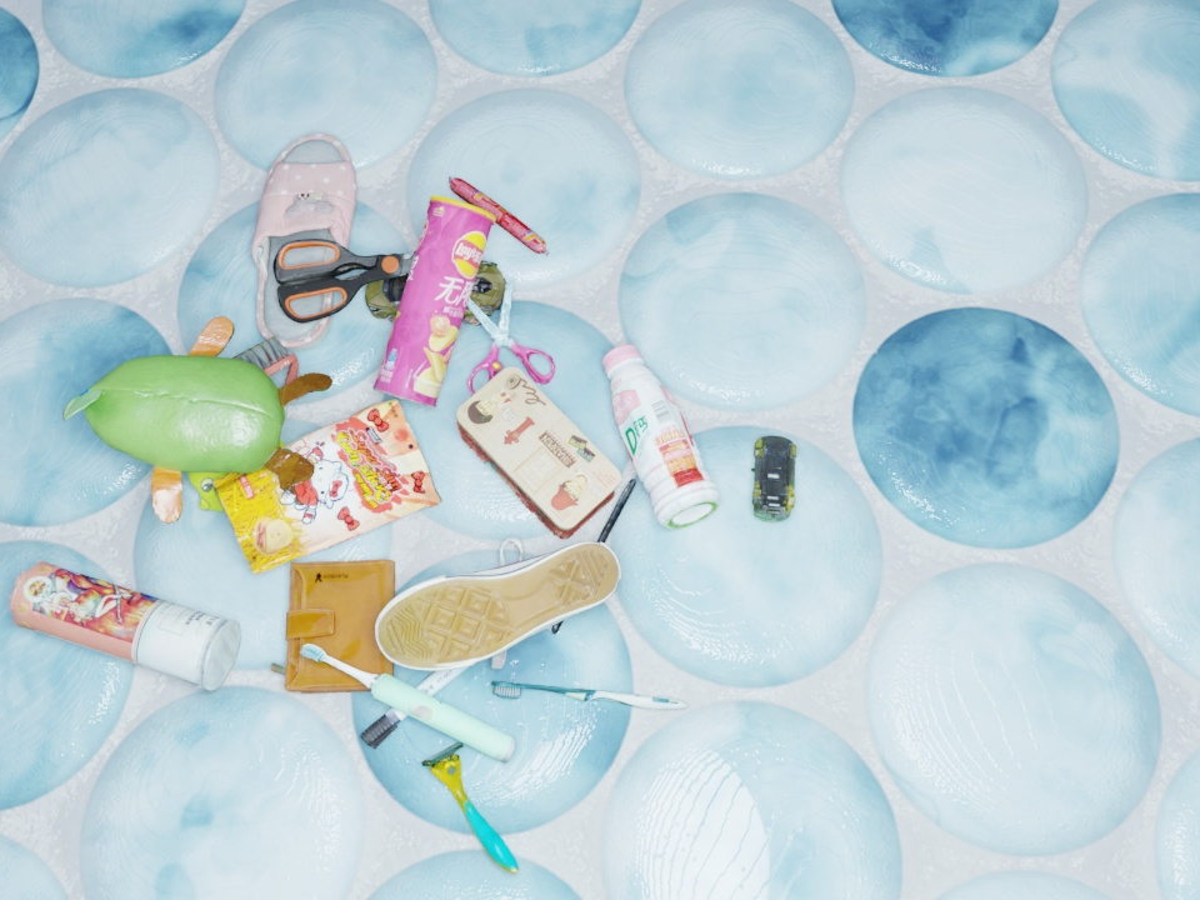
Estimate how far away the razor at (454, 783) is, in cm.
106.8
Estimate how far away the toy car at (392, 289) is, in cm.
126.0
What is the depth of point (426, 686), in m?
1.105
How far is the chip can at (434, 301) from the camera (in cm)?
119.8
